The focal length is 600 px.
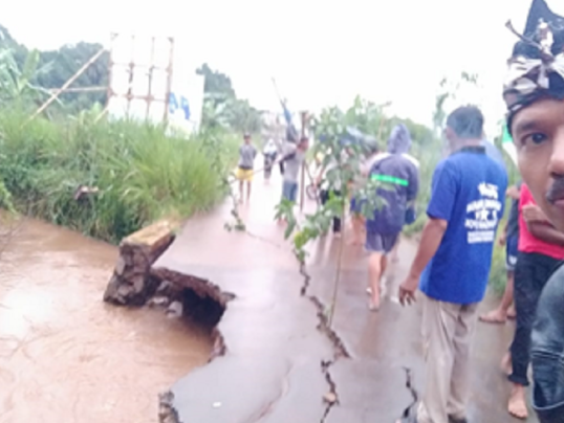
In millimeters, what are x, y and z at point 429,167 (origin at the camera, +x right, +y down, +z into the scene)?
(2712, -820, 10999)

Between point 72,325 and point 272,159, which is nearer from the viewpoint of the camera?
point 72,325

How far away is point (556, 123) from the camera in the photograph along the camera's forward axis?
3.30 feet

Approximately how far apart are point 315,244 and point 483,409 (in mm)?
4481

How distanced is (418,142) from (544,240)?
9849 millimetres

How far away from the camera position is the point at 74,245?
9279mm

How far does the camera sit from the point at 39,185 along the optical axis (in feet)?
33.6

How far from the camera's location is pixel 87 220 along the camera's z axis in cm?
985

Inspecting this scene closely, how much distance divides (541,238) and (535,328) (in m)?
2.44

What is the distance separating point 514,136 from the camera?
1100 mm

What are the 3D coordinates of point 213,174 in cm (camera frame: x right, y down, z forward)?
(-109, -59, 960)

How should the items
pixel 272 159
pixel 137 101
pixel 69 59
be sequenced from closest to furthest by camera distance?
pixel 137 101
pixel 272 159
pixel 69 59

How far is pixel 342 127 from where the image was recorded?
4809 mm

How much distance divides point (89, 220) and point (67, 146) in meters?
1.65

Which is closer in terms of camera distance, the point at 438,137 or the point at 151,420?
the point at 151,420

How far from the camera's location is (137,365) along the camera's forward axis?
5552 mm

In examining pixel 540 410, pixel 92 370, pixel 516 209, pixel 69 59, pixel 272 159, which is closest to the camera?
pixel 540 410

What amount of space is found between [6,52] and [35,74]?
4.89ft

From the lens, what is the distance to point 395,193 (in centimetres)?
542

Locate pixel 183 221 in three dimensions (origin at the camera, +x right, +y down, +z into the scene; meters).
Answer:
(-1.35, 0.14, 8.37)

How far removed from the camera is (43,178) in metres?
10.3

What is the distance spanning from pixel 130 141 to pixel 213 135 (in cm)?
173
